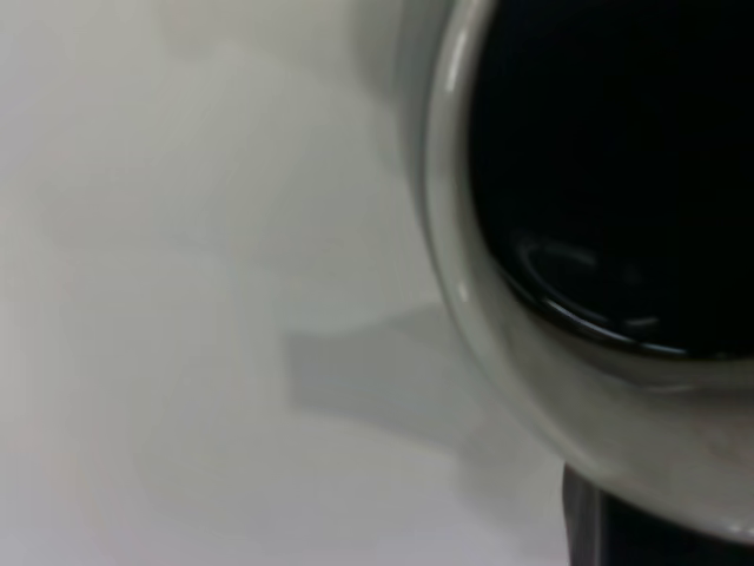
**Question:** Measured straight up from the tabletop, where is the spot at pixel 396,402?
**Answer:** 0.0 in.

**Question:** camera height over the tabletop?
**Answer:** 6.7 in.

